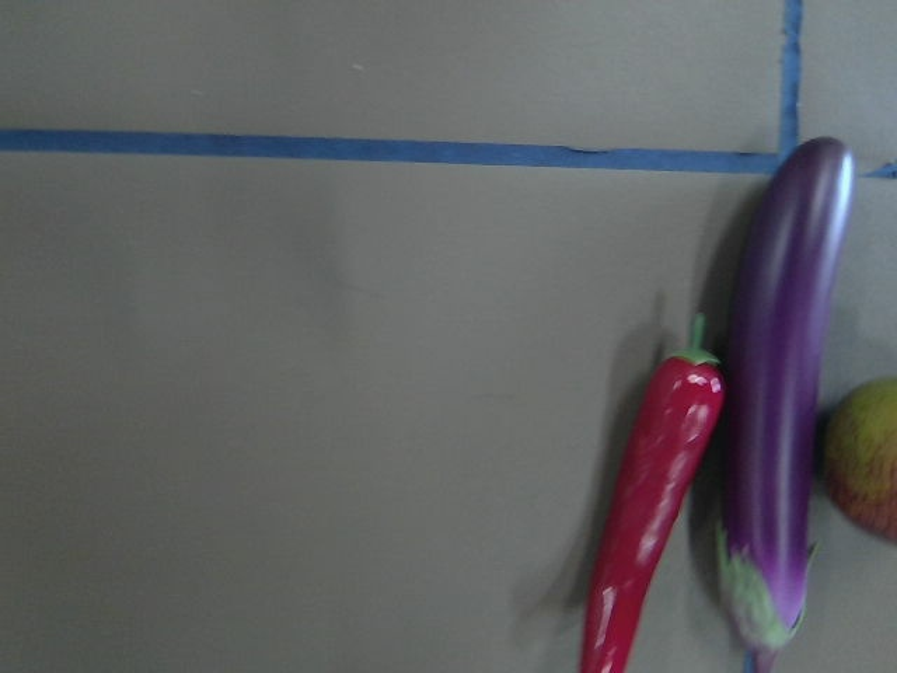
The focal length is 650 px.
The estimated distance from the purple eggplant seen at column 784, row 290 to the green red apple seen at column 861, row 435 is 64 mm.
